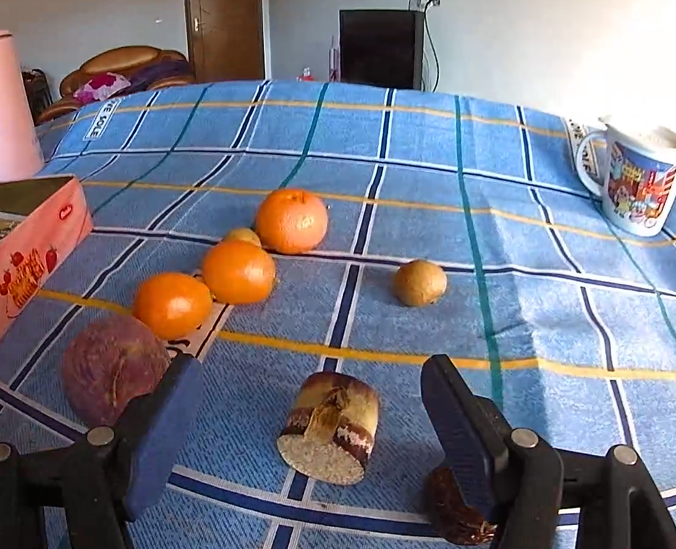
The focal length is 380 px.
[INFO] nearest to cam (the purple round fruit at (114, 378)|the pink tin box at (28, 230)): The purple round fruit
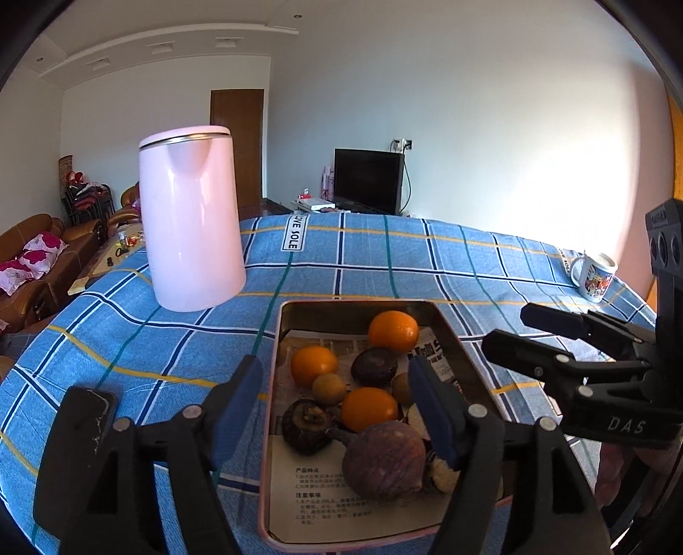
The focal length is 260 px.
[INFO] nearest to cam (the pink metal tin at (273, 384)|the large purple fruit at (384, 459)): The large purple fruit
